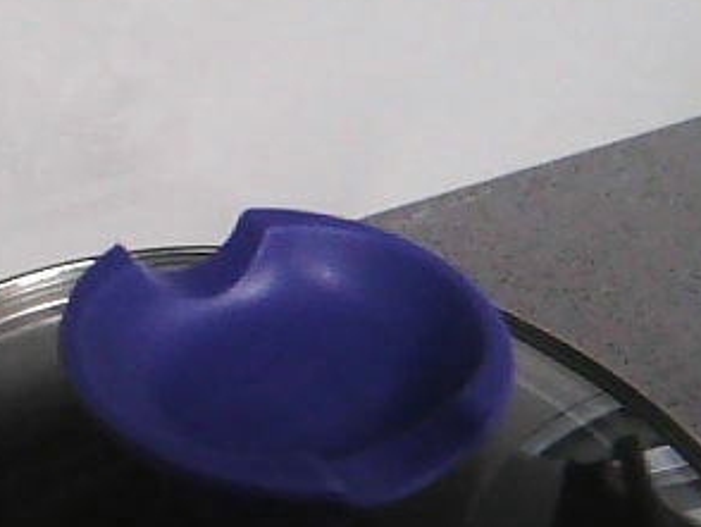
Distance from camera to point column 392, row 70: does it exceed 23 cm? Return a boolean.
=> True
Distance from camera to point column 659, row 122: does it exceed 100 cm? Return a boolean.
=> False
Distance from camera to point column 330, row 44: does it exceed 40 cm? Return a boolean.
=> True
